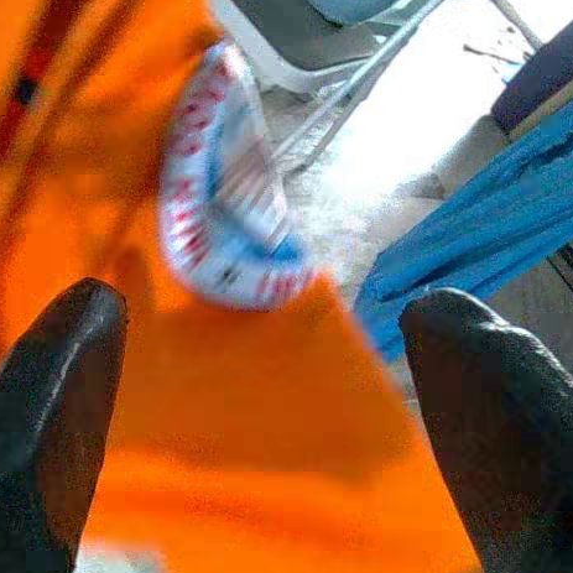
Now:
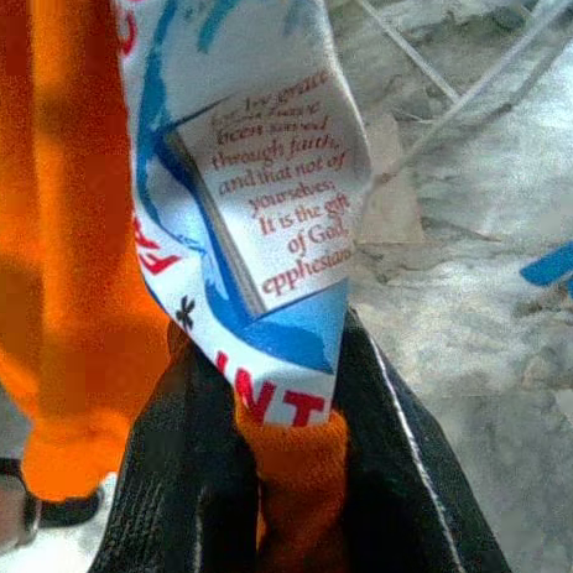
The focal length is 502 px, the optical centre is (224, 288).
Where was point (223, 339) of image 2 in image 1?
moved
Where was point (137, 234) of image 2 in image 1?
moved
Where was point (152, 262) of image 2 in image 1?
moved
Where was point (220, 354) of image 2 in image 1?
moved
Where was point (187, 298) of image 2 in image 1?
moved
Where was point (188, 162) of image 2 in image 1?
moved
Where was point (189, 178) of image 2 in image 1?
moved
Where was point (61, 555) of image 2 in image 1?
out of view
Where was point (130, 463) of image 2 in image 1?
on the gripper
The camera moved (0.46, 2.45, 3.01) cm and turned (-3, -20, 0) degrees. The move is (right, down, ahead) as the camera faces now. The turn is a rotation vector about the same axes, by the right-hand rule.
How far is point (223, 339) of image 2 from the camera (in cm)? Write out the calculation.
Same point in image 1: it moved, so can't triangulate
Estimated depth ≈ 6.2 cm
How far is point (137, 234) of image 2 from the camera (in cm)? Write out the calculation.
Same point in image 1: it moved, so can't triangulate
Estimated depth ≈ 6.6 cm
